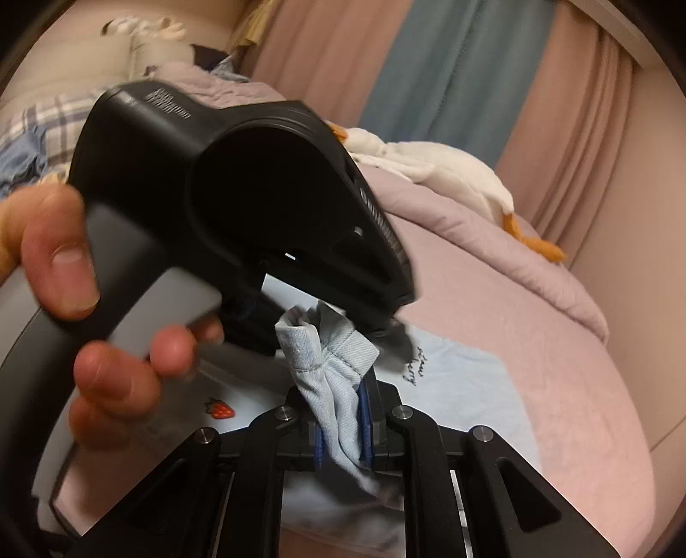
What's the distance to the spot at pixel <426, 237> from the camera position? Answer: 22.2 inches from the camera.
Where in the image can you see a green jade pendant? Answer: I don't see the green jade pendant anywhere in the frame.
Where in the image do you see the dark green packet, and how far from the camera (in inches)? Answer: No dark green packet in view, so I can't say.
